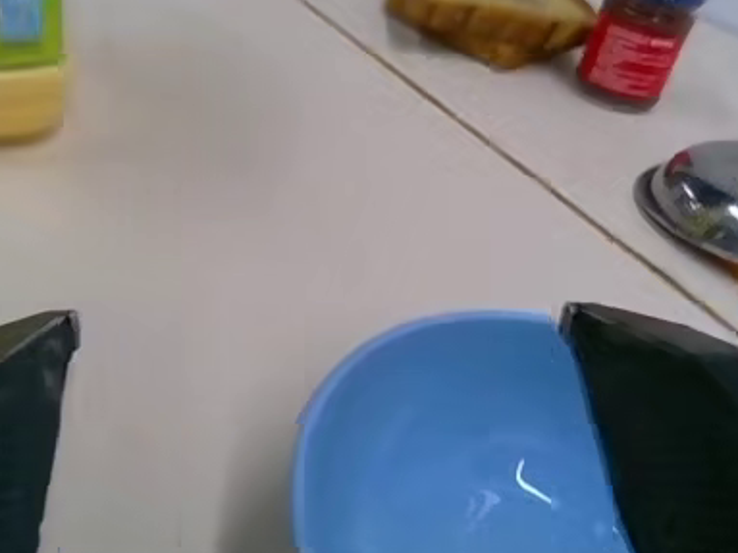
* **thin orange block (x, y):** Thin orange block not found
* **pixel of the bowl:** [459, 519]
